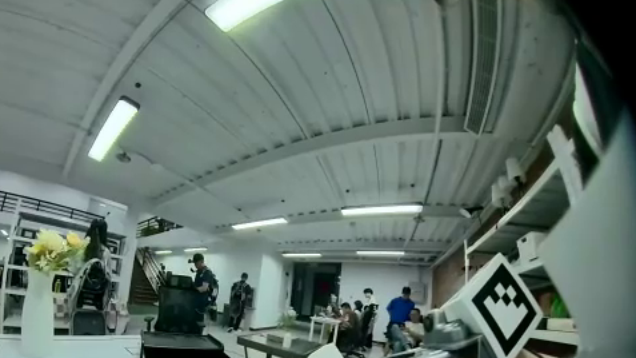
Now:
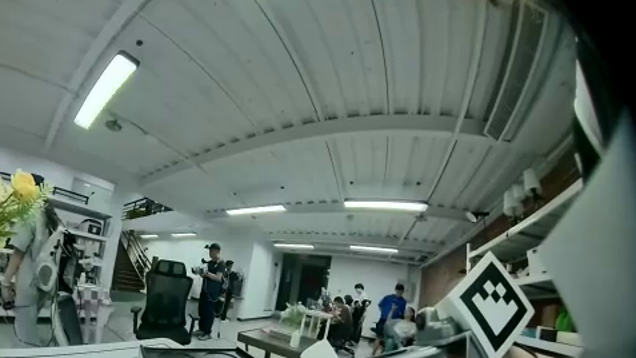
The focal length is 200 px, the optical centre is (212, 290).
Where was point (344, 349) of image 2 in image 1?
[354, 354]
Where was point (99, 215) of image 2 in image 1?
[115, 236]
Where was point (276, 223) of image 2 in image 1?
[283, 234]
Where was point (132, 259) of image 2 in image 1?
[148, 275]
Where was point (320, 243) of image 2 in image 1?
[328, 251]
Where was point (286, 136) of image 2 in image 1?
[278, 155]
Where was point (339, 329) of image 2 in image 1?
[347, 334]
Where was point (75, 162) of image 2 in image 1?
[91, 188]
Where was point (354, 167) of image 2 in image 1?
[347, 177]
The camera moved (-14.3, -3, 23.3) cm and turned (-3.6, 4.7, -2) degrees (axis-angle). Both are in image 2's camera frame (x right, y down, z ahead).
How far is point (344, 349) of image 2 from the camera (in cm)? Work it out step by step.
Match in image 1: (354, 354)
Lens distortion: too large to triangulate
Depth ≈ 384.3 cm
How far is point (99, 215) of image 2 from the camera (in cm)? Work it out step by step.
Match in image 1: (115, 236)
Lens distortion: too large to triangulate
Depth ≈ 307.0 cm
